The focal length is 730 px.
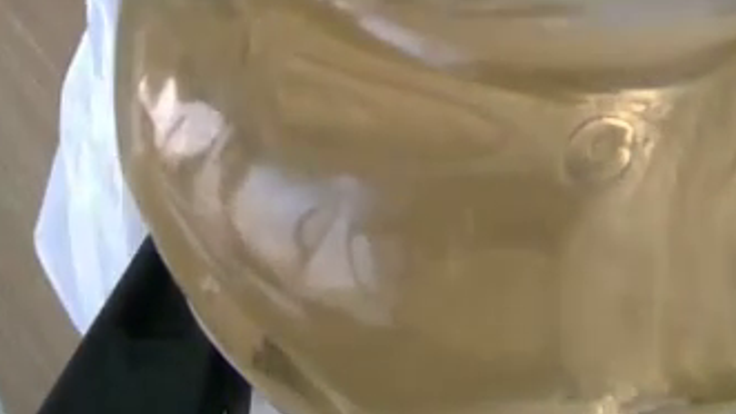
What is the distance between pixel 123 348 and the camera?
85mm

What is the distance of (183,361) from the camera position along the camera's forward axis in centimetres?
8.3

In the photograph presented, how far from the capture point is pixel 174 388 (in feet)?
0.265

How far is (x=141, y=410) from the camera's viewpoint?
0.079 meters

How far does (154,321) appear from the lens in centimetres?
8.8

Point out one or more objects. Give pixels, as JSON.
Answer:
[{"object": "bottle", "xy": [523, 179]}, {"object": "bag", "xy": [112, 179]}]

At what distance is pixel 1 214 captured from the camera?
41.4 centimetres
